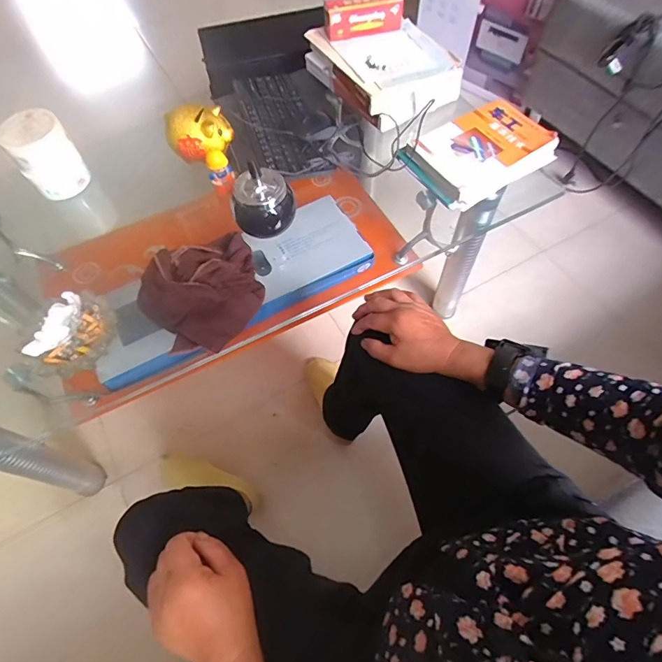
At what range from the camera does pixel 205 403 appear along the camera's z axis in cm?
102.5

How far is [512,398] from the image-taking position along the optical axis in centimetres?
47.2

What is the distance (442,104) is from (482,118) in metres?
0.128

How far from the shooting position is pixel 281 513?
1.035 m

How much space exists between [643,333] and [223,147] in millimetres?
1189

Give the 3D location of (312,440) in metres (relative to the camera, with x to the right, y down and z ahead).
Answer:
(-0.044, 0.260, 1.025)

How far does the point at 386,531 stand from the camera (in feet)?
3.296

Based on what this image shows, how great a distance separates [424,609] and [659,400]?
27.6 centimetres

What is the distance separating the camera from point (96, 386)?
73.4 centimetres

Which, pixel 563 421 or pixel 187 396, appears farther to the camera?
pixel 187 396

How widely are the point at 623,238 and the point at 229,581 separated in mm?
1410

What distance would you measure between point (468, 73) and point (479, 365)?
180.0 cm

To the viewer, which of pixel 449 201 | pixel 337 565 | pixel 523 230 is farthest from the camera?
pixel 523 230

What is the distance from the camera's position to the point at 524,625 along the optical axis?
0.909 ft

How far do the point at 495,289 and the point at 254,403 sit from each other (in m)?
0.729

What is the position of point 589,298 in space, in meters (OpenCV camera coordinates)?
(0.724, -0.091, 1.218)

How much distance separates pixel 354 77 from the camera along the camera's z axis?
837mm

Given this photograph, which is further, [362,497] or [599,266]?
[599,266]

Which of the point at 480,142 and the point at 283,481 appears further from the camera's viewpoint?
the point at 283,481

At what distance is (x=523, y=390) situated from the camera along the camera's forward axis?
460 millimetres

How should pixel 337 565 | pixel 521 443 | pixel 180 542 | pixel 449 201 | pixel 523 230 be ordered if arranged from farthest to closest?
pixel 523 230 > pixel 337 565 > pixel 449 201 > pixel 521 443 > pixel 180 542

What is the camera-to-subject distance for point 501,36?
5.393 ft

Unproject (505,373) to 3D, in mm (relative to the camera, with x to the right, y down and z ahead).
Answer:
(190, 46, 472)
